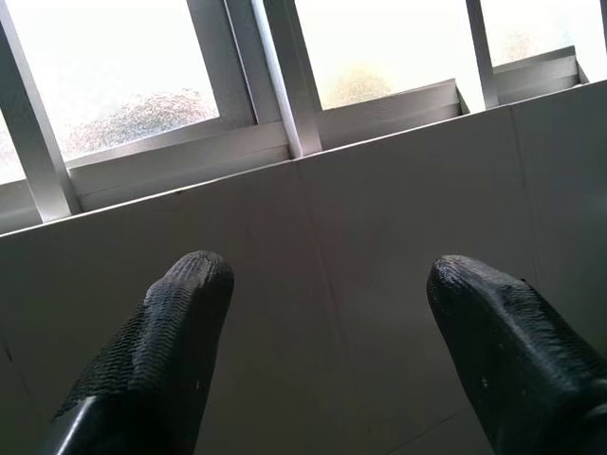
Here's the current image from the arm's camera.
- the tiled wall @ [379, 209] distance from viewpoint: 29cm
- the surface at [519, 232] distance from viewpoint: 33cm
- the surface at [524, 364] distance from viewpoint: 6cm
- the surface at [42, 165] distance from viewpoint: 27cm
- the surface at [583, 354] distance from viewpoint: 6cm
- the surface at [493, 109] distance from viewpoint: 31cm
